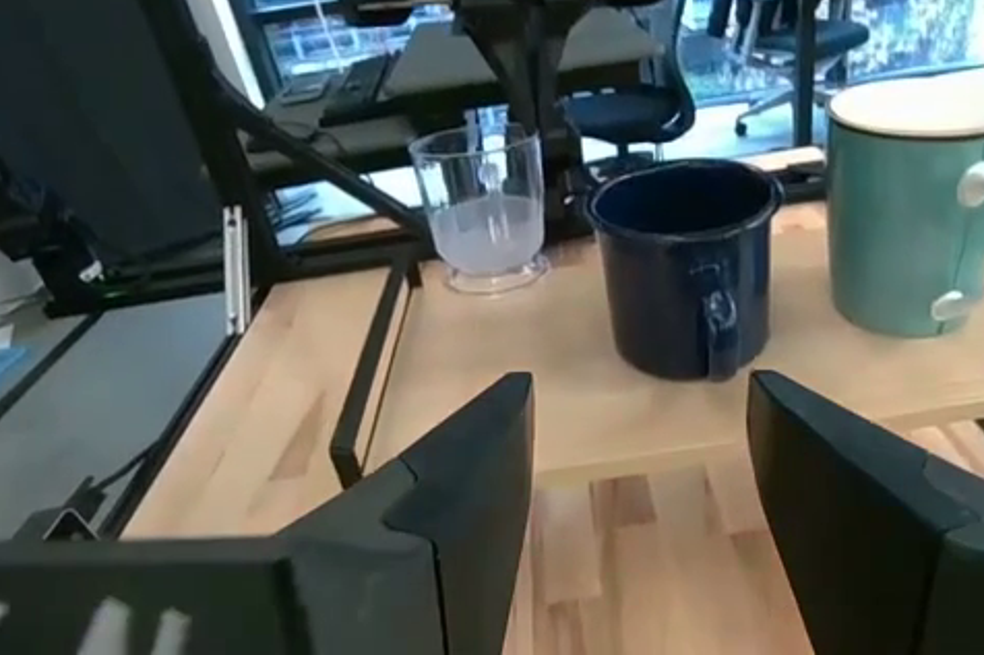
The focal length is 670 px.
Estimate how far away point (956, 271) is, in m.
0.339
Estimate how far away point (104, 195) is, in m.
2.710
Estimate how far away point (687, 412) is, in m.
0.340
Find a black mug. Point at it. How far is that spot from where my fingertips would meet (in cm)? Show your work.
Where the fingertips would meet: at (648, 398), depth: about 10.9 cm
Black mug: at (689, 253), depth: about 31.1 cm
Ahead = object depth - fingertip depth = 31.1 - 10.9 = 20.2 cm
Right of the fingertips: about 3.9 cm
Down from the fingertips: about -3.3 cm
Distance = sqrt(ahead^2 + right^2 + down^2) = sqrt(20.2^2 + 3.9^2 + (-3.3)^2) = 20.8 cm
